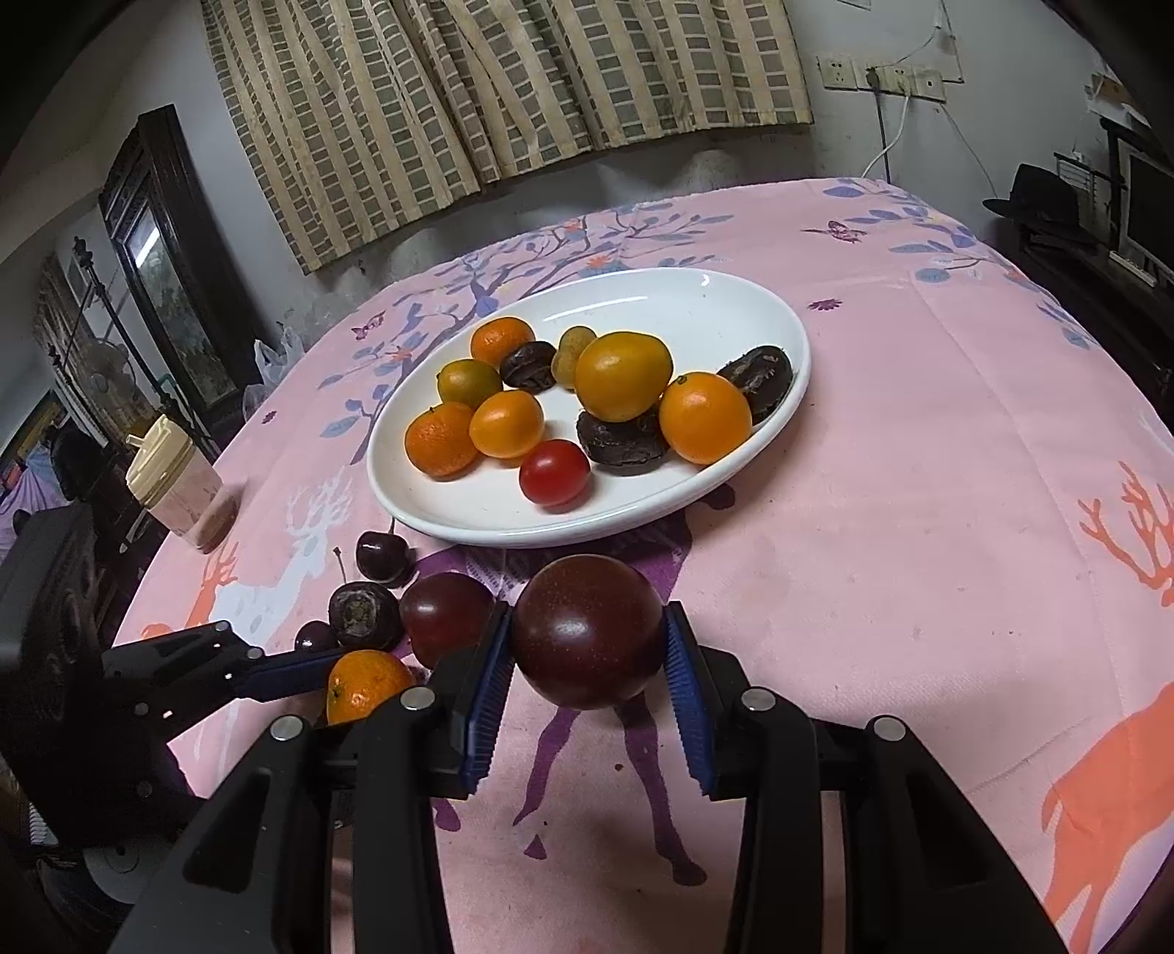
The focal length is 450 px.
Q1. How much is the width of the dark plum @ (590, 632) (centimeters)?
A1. 4 cm, roughly.

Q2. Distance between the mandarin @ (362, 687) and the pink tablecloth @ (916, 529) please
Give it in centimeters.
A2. Approximately 22 cm.

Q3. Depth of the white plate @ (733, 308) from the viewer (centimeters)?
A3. The depth is 26 cm.

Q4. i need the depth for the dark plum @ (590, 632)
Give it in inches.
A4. 4 in from the camera.

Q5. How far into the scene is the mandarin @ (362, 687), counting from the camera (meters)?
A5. About 0.14 m.

